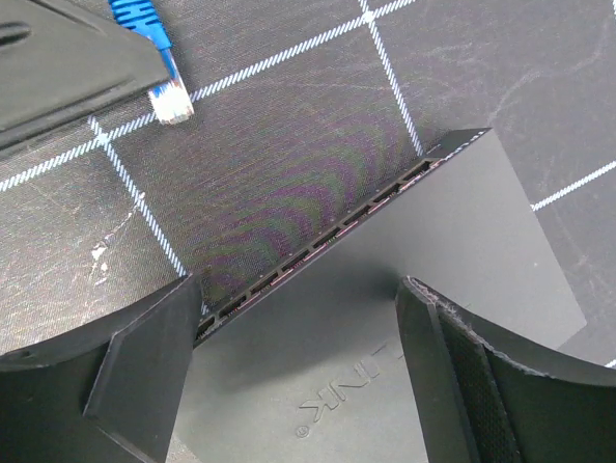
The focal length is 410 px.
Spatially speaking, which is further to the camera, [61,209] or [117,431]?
[61,209]

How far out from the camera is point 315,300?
14.5 centimetres

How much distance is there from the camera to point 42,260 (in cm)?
14.5

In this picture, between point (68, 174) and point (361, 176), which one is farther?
point (361, 176)

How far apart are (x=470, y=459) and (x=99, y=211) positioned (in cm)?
13.8

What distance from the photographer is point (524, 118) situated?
17.7cm

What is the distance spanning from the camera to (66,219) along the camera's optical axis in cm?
14.5

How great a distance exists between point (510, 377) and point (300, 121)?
117mm

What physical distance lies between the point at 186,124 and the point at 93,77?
40 mm

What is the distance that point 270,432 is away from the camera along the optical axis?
15.2 centimetres

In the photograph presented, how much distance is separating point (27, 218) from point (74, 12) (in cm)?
7.5

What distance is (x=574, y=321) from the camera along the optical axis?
0.173 metres

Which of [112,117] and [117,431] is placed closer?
[117,431]

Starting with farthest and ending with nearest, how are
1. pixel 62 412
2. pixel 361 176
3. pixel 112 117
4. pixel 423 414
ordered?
pixel 361 176
pixel 112 117
pixel 423 414
pixel 62 412

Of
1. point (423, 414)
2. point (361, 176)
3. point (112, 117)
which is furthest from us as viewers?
point (361, 176)

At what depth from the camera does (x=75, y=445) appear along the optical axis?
6.9 cm

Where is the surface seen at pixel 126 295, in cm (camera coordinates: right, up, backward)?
(-7.0, -2.5, -15.5)

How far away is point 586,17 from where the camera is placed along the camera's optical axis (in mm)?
174

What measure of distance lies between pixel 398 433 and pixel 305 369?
53mm

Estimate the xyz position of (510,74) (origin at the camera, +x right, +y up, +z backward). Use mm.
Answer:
(86, 66, -171)

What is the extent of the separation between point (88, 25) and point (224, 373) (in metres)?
0.115

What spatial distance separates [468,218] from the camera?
0.496 ft

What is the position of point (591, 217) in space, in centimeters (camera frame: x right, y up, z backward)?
(13.7, 0.7, -19.6)
